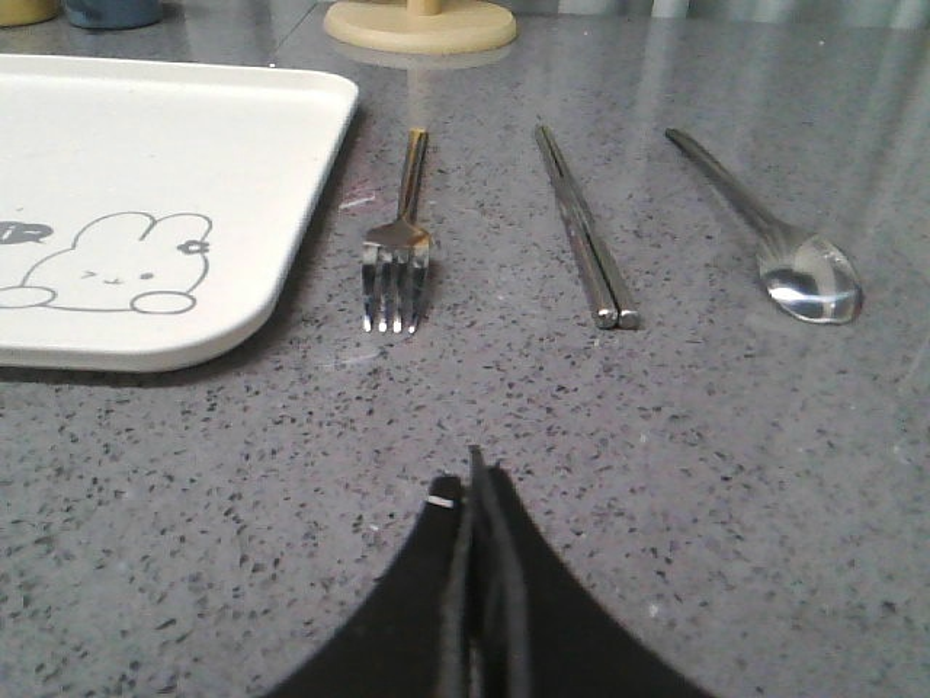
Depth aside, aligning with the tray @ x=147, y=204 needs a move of 5.2 in left and 0.6 in up.
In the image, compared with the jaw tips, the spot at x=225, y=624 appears lower.
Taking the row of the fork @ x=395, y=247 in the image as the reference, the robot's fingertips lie below it.
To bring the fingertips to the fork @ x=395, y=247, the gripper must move 1.0 in left, 0.5 in up and 5.4 in forward.
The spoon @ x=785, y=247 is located 8.5 in from the end effector's fingertips.
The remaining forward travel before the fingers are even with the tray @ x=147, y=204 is 7.7 in.
